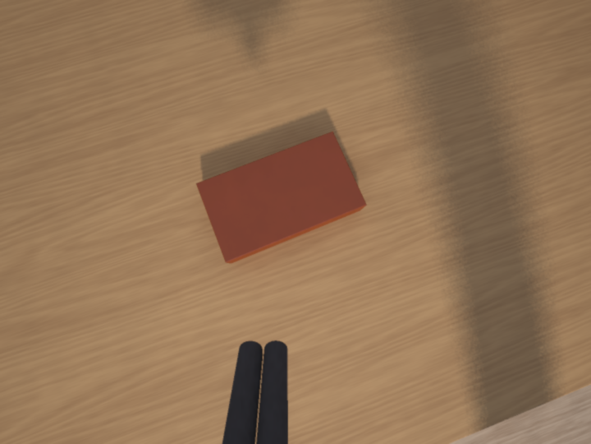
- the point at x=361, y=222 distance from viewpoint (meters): 0.353
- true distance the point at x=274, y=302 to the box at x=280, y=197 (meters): 0.115
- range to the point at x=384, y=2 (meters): 0.403
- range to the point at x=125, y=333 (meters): 0.326
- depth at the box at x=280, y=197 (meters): 0.322
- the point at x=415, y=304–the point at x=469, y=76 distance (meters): 0.294
